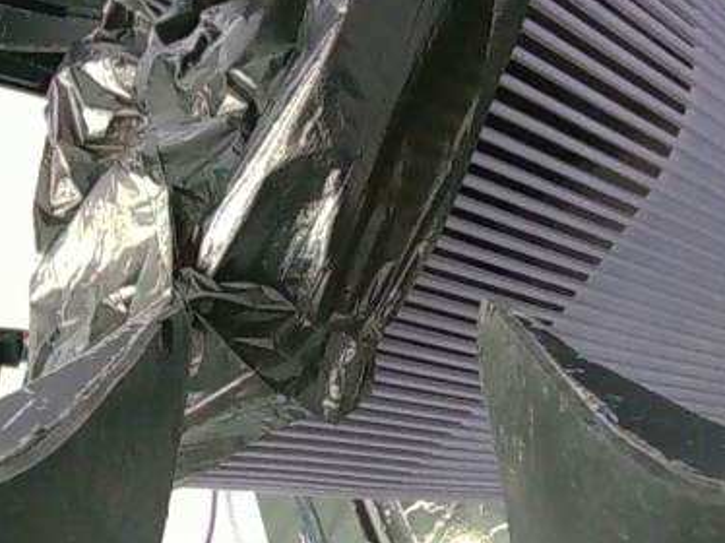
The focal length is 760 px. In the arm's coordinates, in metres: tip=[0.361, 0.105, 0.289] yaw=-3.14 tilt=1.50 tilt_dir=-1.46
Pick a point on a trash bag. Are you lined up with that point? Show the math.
Trash bag: at (264, 121)
Spot straight below the gripper: (337, 314)
Offset right in the image ≈ 0.008 m (measured in the arm's xy plane; from this camera angle, the point appears left of the landing spot)
Offset up in the image ≈ 0.032 m
Image right, in the arm's axes = (cos(yaw), sin(yaw)) = (cos(-3.14), sin(-3.14)) = (-1.000, -0.002)
Image up, in the arm's axes = (-sin(yaw), cos(yaw)) = (0.002, -1.000)
Move = offset right × image right + offset up × image up = 0.008 × (-1.000, -0.002) + 0.032 × (0.002, -1.000) = (-0.008, -0.032) m
Goal = tip + move = (0.361, 0.105) + (-0.008, -0.032) = (0.353, 0.073) m
Distance to move = √((-0.008)² + (-0.032)²) = 0.033 m
Lined up (within 0.02 m)? 0.033 ≥ 0.02, so no
